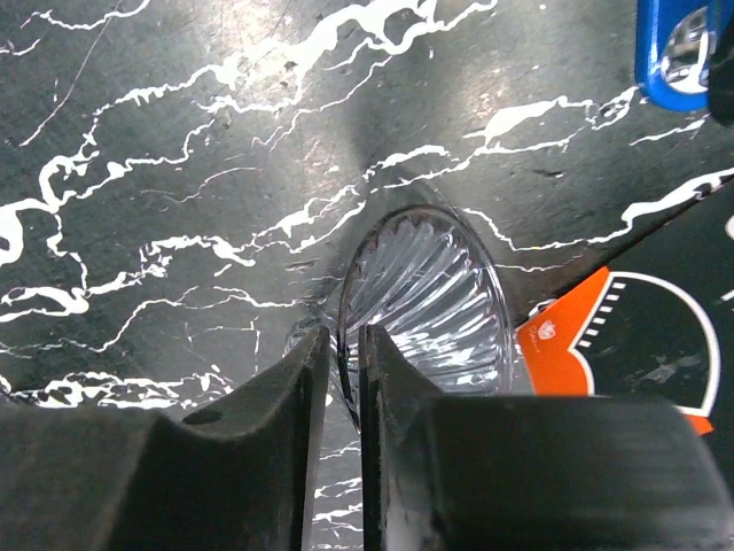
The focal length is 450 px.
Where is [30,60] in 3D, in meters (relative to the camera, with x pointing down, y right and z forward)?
(-0.083, -0.127, 0.168)

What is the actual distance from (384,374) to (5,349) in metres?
0.281

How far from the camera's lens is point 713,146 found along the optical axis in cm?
17.4

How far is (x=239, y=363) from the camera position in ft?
0.861

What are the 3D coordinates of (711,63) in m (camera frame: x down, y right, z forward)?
(-0.062, 0.098, 0.128)

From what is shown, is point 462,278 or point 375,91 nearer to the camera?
point 375,91

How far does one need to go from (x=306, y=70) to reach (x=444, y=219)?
0.265ft

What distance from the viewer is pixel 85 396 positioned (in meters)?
0.290

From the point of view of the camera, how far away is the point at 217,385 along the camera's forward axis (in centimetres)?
27.6

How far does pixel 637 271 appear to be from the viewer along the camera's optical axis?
191mm

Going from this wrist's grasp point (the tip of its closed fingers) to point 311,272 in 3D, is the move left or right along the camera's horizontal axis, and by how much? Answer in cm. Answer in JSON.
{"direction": "left", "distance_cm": 1.9}

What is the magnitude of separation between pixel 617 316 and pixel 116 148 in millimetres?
221

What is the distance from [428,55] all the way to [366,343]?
0.107 meters

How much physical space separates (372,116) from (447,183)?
4.2cm

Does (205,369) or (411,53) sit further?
(205,369)

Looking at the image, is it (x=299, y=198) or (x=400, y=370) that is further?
(x=299, y=198)

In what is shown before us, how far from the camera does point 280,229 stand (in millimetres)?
207

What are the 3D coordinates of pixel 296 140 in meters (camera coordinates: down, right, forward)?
(-0.056, -0.029, 0.182)

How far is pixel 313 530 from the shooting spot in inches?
15.17

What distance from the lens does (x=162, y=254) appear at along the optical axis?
0.219 m

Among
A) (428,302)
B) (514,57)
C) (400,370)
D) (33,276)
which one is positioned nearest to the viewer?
(400,370)

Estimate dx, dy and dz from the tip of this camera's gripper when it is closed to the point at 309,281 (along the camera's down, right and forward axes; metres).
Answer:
(-0.016, -0.021, 0.075)

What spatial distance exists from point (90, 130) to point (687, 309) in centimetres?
24.3

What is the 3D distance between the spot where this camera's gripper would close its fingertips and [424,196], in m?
0.076

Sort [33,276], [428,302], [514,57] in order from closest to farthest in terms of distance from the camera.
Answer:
1. [514,57]
2. [428,302]
3. [33,276]

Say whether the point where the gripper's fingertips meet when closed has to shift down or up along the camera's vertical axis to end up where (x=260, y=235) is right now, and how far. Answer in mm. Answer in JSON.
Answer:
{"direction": "up", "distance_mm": 37}

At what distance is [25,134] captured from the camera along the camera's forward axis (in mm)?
186
